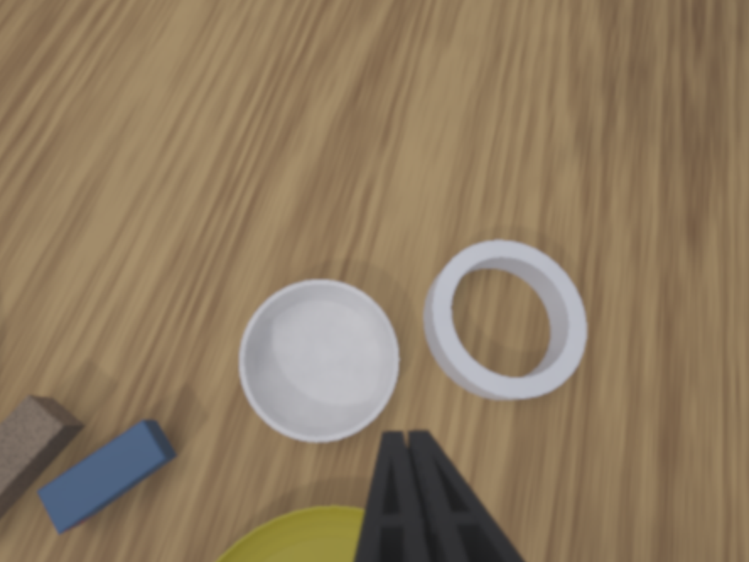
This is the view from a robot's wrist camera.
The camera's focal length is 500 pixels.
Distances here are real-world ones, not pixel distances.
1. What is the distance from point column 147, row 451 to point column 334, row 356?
11.2 cm
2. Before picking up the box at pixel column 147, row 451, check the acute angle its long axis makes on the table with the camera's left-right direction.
37°
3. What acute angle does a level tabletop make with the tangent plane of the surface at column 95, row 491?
1°
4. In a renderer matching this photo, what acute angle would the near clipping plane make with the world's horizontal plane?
18°
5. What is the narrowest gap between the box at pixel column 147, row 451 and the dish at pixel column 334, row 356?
4.9 cm
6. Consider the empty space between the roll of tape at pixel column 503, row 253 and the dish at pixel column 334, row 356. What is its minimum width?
2.5 cm
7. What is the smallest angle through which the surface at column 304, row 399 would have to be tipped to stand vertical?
90°
